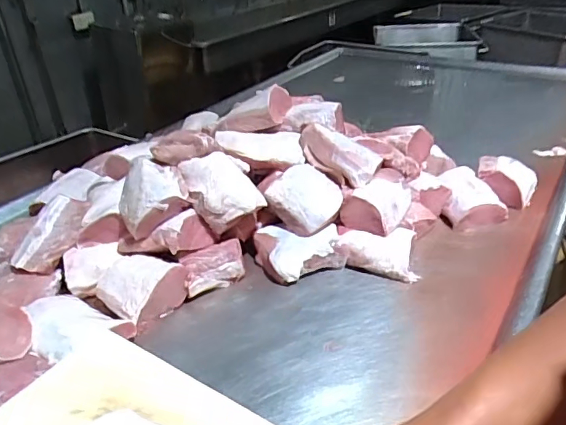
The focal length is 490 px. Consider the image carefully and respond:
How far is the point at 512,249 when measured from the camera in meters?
0.98

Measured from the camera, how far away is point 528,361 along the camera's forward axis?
356mm

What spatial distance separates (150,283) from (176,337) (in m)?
0.10

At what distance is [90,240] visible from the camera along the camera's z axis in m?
0.93

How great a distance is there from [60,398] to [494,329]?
62.7 centimetres

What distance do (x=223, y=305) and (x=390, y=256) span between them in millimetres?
317

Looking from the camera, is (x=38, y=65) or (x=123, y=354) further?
(x=38, y=65)

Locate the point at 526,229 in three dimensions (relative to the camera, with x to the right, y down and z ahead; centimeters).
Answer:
(51.7, 3.6, 103.9)

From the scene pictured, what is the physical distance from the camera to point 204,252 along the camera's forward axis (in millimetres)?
890

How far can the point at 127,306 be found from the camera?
81.6 cm

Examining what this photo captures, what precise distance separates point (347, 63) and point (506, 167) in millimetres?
1427

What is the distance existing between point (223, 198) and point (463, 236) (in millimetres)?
506

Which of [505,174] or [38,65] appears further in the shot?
[38,65]

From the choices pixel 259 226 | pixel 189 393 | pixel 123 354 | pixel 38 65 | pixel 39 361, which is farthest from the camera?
pixel 38 65

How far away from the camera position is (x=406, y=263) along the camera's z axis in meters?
0.90

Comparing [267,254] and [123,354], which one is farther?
[267,254]

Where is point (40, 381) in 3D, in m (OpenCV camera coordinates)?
(-0.257, 0.179, 0.520)

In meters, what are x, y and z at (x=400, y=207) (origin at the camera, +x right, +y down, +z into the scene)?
(0.233, -0.010, 0.974)

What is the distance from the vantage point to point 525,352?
36.3 cm

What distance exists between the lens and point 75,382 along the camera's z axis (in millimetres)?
512

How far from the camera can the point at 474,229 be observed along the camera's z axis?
1026 mm

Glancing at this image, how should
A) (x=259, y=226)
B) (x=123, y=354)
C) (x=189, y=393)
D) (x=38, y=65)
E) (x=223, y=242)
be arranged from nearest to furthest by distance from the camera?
(x=189, y=393)
(x=123, y=354)
(x=223, y=242)
(x=259, y=226)
(x=38, y=65)

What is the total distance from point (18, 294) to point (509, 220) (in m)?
0.98
